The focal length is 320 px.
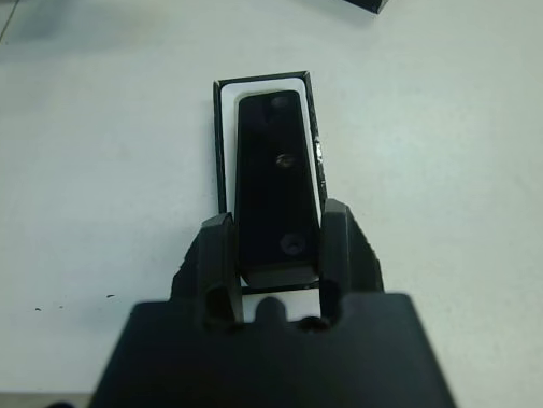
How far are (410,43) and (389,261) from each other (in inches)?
5.20

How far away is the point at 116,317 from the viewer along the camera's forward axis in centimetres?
15.4

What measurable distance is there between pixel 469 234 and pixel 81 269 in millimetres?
197

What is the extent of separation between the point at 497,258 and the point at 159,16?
0.787 ft

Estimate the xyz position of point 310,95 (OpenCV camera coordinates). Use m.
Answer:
(0.019, -0.053, 0.161)

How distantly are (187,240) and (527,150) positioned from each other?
7.34 inches

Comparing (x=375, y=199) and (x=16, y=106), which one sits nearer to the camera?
(x=375, y=199)

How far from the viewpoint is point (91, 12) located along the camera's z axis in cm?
21.7

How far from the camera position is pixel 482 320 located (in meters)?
0.143

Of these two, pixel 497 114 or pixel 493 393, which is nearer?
pixel 493 393

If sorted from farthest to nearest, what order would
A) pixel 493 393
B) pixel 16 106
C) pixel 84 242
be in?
pixel 16 106, pixel 84 242, pixel 493 393

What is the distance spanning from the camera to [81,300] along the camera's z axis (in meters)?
0.158

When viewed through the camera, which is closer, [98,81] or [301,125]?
[301,125]

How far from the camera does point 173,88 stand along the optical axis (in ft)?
0.636

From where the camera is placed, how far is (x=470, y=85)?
0.602 ft

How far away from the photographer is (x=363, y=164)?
0.566ft

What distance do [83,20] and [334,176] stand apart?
0.191m

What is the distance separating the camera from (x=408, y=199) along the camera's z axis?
165mm

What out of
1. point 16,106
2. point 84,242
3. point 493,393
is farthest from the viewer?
point 16,106

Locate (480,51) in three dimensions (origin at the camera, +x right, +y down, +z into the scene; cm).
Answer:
(12.3, -9.0, 19.1)

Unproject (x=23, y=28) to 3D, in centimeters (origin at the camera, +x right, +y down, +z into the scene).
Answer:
(-16.3, -11.5, 21.7)

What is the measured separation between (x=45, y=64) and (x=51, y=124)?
0.045 m

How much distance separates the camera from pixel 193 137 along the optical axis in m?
0.183
